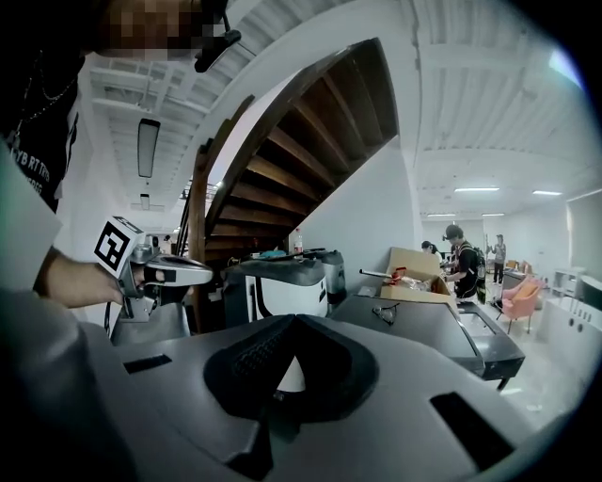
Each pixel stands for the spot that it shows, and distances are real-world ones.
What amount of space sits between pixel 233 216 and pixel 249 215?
0.20 metres

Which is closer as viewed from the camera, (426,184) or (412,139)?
(412,139)

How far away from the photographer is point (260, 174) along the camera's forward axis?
110.1cm

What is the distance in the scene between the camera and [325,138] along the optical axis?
108.9 cm

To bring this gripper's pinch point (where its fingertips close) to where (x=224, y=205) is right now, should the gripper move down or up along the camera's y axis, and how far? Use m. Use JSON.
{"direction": "up", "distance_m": 0.380}

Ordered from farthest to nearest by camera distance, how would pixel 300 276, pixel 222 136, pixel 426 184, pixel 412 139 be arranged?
pixel 426 184, pixel 412 139, pixel 222 136, pixel 300 276

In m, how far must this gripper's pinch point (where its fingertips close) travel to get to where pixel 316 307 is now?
0.77

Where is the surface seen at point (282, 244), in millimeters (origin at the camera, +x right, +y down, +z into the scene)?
(-296, 30, 2423)

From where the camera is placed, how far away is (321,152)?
129.0 cm

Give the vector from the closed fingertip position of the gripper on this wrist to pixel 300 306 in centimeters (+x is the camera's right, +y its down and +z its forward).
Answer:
(1.1, 28.7, 61.2)

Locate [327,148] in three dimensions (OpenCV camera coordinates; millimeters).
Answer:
(271, -914, 1214)

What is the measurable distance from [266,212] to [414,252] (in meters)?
1.83

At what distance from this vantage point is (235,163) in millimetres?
976

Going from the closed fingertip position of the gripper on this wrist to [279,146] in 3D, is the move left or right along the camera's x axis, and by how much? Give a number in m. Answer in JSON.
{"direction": "left", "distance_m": 0.146}

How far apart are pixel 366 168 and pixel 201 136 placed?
2.06m

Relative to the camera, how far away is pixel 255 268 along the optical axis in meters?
0.82

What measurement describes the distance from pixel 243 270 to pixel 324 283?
546 millimetres

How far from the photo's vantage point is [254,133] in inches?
33.40

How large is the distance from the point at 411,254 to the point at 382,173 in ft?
3.44

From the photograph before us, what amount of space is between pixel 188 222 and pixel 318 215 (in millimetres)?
1634

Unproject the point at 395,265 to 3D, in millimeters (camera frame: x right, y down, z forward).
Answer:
(1071, 262, 1404)

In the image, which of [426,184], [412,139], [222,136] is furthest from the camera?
[426,184]

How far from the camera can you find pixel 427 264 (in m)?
1.24

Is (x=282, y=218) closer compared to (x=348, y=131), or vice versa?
(x=348, y=131)

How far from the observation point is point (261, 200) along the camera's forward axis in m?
1.39

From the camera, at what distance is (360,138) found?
1.28m
